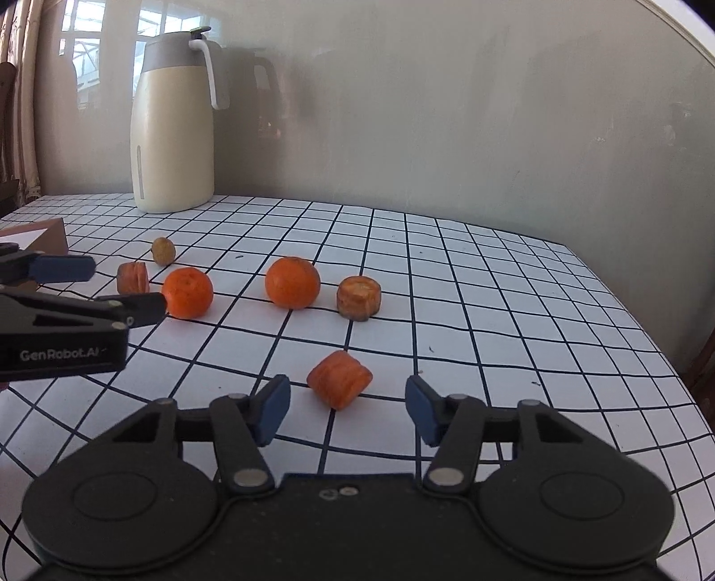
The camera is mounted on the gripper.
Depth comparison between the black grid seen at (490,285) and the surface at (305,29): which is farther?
The surface at (305,29) is farther.
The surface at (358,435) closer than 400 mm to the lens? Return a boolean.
true
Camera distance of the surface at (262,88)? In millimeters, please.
About 449 mm from the camera.
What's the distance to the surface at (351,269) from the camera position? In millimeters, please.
Around 328 mm.
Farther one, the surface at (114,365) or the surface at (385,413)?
The surface at (385,413), it's more distant.
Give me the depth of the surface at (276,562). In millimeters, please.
Approximately 37 mm.
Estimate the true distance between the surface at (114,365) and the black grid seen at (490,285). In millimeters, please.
Roughly 333 mm.
